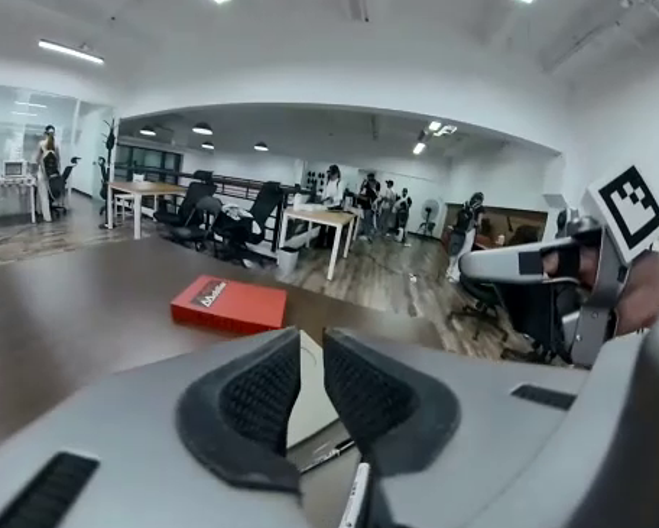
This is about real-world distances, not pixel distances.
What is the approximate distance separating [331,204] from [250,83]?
82.52 inches

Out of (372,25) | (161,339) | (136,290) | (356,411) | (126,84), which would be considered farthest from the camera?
(126,84)

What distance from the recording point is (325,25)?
171.7cm

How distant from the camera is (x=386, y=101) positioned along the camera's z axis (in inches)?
78.64

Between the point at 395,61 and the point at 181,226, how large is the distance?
3.167 meters

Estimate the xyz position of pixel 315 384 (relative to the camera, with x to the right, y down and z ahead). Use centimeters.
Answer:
(-1.8, 18.1, 31.6)

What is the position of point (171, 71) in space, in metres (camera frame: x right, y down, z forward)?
(-2.620, -3.124, 2.192)

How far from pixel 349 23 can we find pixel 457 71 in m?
1.419

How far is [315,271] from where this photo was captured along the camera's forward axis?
113.91 inches

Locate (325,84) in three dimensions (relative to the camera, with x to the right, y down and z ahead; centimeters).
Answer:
(0.1, -208.5, 203.6)

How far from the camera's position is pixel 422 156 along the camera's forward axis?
5185 mm

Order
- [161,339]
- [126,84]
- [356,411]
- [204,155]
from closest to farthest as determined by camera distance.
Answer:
[356,411] → [161,339] → [126,84] → [204,155]

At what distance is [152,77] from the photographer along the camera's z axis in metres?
2.269

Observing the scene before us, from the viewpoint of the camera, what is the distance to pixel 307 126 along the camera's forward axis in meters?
4.571

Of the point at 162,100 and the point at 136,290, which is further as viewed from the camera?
the point at 162,100

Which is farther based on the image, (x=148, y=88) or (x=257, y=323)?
(x=148, y=88)

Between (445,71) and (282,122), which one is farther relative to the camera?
(282,122)

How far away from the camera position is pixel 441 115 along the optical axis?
1922mm

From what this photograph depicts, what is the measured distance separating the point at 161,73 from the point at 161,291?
4.479 m

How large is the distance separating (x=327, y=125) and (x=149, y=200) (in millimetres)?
4270

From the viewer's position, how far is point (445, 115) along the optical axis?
1.911 meters

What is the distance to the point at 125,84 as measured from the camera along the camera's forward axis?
231.6 cm

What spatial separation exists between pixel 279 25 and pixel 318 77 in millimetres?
1033
